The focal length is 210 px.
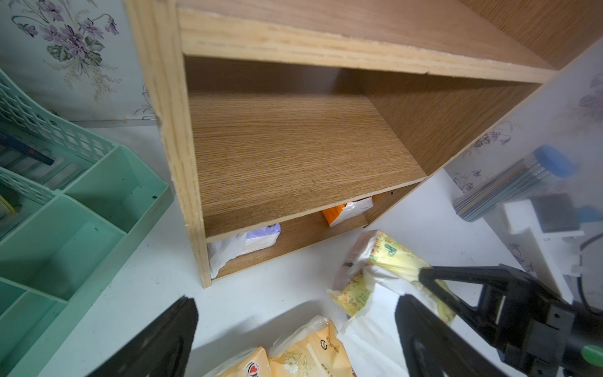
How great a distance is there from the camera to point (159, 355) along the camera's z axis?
0.231 feet

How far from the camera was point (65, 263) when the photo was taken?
0.841 ft

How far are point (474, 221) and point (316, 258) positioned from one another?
0.478 metres

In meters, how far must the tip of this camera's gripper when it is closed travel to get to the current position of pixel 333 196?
0.153

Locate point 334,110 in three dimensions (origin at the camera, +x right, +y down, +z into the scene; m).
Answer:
(0.057, -0.110, 0.330)

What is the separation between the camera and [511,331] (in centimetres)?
19.4

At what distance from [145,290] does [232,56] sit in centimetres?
32.9

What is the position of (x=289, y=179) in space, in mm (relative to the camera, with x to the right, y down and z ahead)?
(-9, -7, 232)

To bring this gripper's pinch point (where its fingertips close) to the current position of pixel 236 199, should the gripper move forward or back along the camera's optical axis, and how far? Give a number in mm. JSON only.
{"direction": "forward", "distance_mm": 107}

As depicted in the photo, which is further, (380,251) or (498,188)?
(498,188)

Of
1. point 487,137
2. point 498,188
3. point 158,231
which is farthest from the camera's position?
point 487,137

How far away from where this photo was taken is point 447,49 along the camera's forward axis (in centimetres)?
11.7

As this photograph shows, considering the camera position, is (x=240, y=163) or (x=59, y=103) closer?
(x=240, y=163)

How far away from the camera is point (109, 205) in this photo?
305 mm

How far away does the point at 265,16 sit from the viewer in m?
0.071

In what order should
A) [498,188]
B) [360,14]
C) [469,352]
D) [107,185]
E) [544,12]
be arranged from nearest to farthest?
[469,352] → [360,14] → [544,12] → [107,185] → [498,188]

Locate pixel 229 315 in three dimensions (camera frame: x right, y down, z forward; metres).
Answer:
(-0.096, 0.171, 0.297)

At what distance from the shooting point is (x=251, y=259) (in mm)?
325

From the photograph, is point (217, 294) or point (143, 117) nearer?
point (217, 294)

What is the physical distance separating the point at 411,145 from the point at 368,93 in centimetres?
11.9

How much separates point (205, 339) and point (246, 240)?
13.4 cm

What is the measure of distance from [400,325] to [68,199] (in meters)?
0.338

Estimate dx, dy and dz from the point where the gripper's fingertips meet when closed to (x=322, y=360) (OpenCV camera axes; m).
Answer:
(0.030, 0.149, 0.162)

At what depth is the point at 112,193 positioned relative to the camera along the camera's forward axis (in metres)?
0.304

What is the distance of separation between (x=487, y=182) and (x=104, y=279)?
2.449 feet

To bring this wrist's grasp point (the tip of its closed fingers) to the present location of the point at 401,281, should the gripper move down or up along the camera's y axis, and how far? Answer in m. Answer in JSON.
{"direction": "down", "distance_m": 0.050}

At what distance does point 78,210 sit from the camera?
25.3 cm
